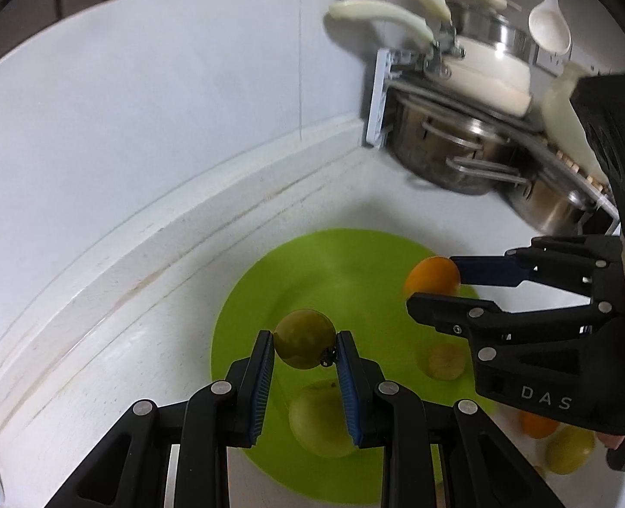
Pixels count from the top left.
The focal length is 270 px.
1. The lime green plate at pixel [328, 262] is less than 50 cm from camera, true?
Yep.
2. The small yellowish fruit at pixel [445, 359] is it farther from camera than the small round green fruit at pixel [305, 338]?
Yep.
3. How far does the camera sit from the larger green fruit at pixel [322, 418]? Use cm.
11.4 cm.
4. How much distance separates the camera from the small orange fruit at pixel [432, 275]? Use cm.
14.1 cm.
